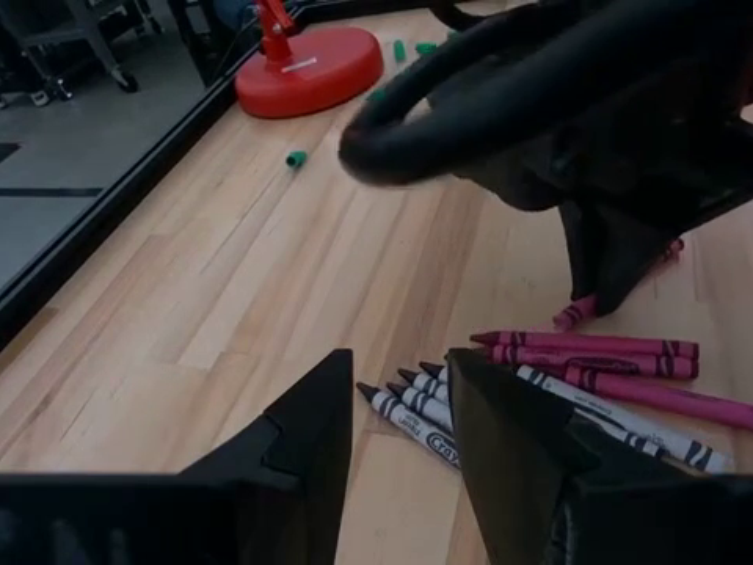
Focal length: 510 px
In the picture from the camera on the wrist, what's the up/down difference between the grey crayon at [421, 402] and the gripper's direction line? In meters, please. Return JSON. Use signs: + is down.
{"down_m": 0.066}
How far is the grey-white crayon at [683, 448] from where the fingertips are? In meters, please. Return JSON.
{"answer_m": 0.135}
Tell me whether the jaws would still fall short of the grey crayon at [421, 402] once pushed 0.04 m along their axis. Return JSON.
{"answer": true}
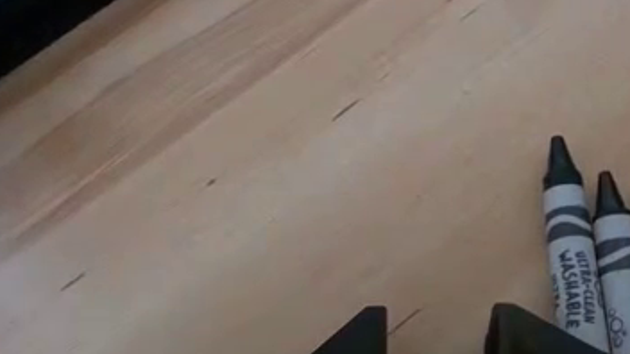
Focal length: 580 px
In the picture from the camera on the wrist, what's the up/down difference between the grey-white crayon at [629, 299] and the gripper's direction line? In meters, please. Return JSON. Count down as positive.
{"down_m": -0.009}
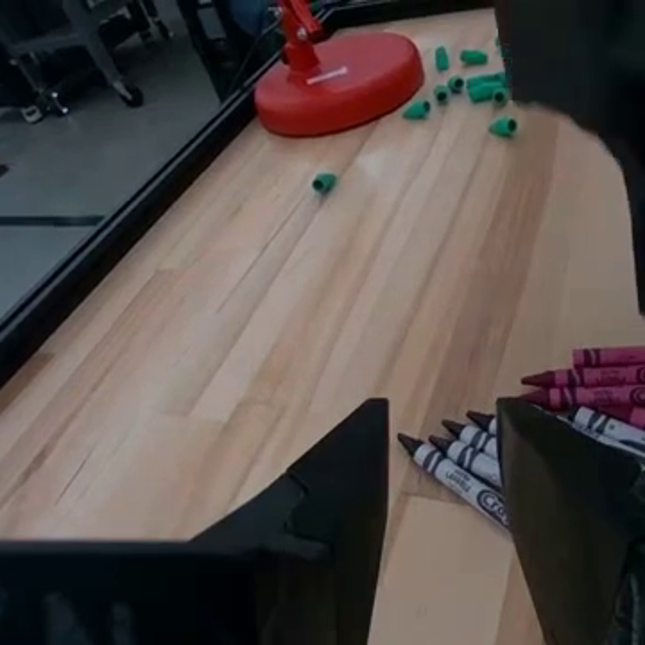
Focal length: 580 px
In the picture from the camera on the wrist, what's the up/down difference between the grey crayon at [463, 454] and the gripper's direction line? In meters, please. Return JSON. Use signs: + is down.
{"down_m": 0.065}
